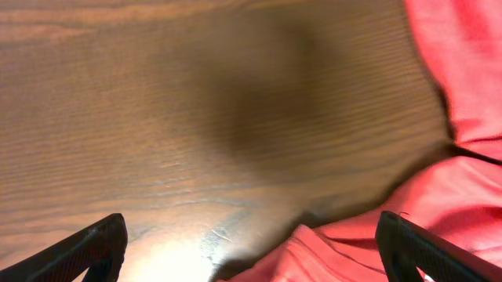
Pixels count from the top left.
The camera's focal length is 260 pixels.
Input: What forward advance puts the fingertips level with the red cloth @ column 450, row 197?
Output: Something like 9.8 centimeters.
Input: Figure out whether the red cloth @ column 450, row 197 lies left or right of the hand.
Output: Right, judging by the image.
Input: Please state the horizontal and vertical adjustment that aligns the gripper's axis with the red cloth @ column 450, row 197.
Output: The gripper should go 16.5 centimeters right and 5.8 centimeters down.
